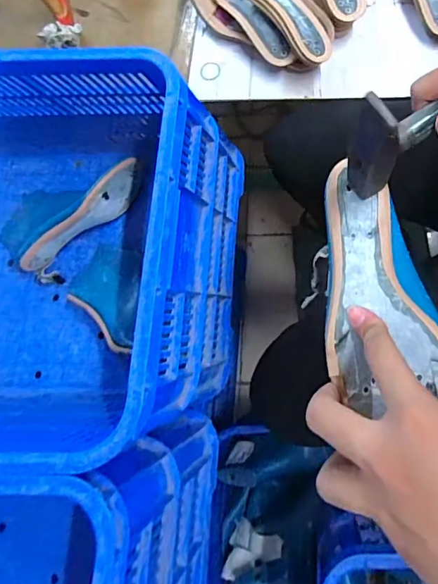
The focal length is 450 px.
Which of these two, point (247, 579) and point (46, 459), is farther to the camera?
point (247, 579)

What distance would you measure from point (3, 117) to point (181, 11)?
0.31 m

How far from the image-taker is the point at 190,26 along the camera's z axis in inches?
26.01

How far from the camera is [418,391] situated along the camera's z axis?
0.831 ft

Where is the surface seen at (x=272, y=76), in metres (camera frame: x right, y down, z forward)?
(0.075, -0.314, 0.610)

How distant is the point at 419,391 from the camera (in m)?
0.25

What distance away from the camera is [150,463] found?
2.000 feet

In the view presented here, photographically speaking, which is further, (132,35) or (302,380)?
(302,380)

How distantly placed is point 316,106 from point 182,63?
22.3 cm

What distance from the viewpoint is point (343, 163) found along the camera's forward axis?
365mm

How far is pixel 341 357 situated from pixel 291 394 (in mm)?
475

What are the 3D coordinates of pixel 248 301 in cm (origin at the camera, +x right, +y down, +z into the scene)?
(11.1, 0.8, 145.9)

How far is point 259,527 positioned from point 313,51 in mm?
924

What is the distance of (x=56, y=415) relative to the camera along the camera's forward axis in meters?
0.68

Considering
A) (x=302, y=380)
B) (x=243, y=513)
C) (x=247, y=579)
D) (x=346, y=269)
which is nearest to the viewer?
(x=346, y=269)

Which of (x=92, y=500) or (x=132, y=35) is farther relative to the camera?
(x=132, y=35)

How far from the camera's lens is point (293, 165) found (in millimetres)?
666

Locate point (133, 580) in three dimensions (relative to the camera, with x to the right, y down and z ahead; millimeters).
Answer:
(-60, 250, 566)

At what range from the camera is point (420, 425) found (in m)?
0.24

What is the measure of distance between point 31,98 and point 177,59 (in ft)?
0.67

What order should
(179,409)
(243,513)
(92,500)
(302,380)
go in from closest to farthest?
(92,500) < (179,409) < (302,380) < (243,513)

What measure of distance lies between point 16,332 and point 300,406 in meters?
0.48

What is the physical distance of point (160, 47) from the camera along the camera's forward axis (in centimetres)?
67.3
